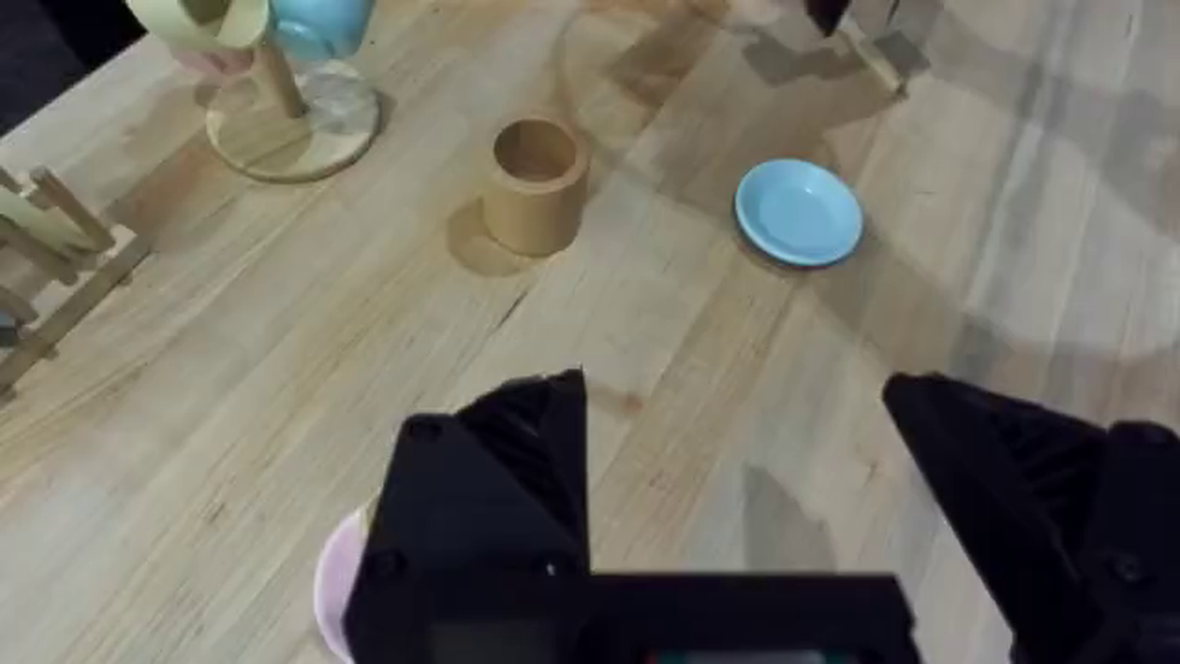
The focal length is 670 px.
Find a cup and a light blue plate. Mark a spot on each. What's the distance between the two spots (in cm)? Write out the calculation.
Cup: at (321, 26), depth ≈ 32.8 cm
Light blue plate: at (801, 220), depth ≈ 41.7 cm
Difference in the image plane ≈ 27.4 cm
Depth difference = 41.7 - 32.8 = 8.9 cm
Total distance = √(difference in the image plane² + depth difference²) = √(27.4² + 8.9²) = 28.8 cm
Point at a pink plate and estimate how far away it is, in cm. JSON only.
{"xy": [338, 565], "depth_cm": 29.9}
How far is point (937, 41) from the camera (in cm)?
51.2
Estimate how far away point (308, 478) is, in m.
0.323
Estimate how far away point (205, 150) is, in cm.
40.4
